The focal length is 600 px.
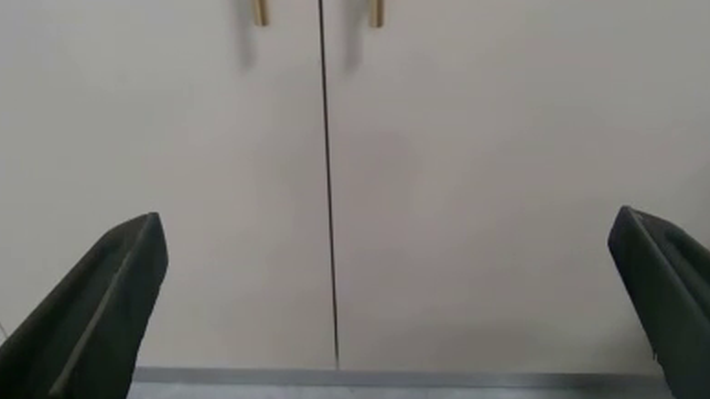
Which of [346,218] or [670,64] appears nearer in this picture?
[670,64]

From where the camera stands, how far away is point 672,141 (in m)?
0.48

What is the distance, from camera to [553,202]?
51.6 centimetres

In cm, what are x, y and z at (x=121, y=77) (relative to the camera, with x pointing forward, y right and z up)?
(44.7, -17.1, 8.8)

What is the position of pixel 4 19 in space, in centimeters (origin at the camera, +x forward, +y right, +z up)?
(42.0, -24.0, 12.2)

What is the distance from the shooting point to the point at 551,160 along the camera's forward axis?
1.607 ft

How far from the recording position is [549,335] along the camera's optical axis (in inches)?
24.94

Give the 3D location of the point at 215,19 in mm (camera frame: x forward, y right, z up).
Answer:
(418, -95, 121)

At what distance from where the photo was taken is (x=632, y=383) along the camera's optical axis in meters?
0.77

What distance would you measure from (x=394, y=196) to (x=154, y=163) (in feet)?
0.66

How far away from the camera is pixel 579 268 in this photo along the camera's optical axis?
567 millimetres

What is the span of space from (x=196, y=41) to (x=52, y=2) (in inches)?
3.78

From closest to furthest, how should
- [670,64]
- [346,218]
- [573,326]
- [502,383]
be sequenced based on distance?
1. [670,64]
2. [346,218]
3. [573,326]
4. [502,383]

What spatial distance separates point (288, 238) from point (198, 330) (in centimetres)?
17.4

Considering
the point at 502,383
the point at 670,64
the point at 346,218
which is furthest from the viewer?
the point at 502,383

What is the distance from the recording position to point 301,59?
438mm

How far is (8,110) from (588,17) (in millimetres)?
427

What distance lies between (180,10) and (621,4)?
0.29 meters

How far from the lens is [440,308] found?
1.998ft

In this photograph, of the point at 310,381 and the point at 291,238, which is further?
the point at 310,381

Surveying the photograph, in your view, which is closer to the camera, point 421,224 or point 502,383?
point 421,224

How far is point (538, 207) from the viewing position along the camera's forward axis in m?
0.52

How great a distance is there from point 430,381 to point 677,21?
1.740 ft
